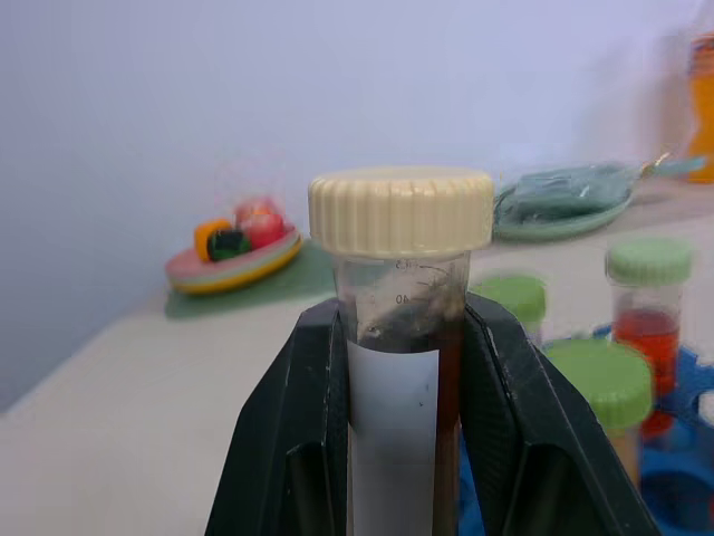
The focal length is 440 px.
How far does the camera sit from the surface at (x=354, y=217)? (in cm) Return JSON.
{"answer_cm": 6.9}
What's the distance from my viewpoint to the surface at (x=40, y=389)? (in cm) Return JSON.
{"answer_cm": 46.9}
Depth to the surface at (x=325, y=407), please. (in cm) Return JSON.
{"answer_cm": 6.2}
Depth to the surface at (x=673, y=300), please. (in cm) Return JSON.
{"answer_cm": 19.1}
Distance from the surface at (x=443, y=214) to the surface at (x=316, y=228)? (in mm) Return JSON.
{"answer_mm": 22}
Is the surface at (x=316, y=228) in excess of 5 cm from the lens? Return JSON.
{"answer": true}
